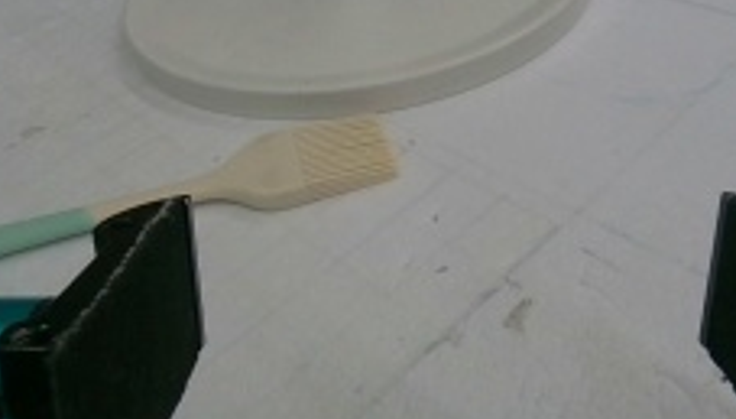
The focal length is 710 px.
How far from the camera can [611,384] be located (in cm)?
15.6

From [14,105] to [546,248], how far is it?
0.728ft

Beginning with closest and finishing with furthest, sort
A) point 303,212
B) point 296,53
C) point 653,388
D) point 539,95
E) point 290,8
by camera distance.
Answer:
point 653,388 → point 303,212 → point 539,95 → point 296,53 → point 290,8

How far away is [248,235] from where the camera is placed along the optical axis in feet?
0.69

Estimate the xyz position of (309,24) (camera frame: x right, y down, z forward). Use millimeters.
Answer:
(-23, -73, 278)

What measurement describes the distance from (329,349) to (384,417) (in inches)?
0.95

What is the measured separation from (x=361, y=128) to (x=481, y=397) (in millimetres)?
105

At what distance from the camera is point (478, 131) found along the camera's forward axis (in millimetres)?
231

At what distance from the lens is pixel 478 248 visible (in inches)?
7.56

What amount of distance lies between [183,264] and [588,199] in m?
0.14

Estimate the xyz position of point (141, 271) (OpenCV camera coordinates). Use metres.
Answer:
(-0.027, 0.007, 0.085)

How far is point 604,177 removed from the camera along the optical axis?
20.6 centimetres

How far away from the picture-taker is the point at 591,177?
0.678 feet

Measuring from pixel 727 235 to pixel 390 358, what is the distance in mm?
92

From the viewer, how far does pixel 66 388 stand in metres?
0.07

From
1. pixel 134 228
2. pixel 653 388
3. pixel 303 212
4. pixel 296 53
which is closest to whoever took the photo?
pixel 134 228

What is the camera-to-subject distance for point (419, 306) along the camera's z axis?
7.08 inches

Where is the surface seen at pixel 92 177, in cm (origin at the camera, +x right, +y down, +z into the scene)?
(-9.4, -1.1, 24.3)

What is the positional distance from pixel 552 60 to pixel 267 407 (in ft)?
0.54

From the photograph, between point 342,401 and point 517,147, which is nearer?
point 342,401

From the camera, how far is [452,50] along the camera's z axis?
250 mm

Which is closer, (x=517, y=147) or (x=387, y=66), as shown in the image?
(x=517, y=147)

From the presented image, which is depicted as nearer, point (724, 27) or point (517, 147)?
point (517, 147)
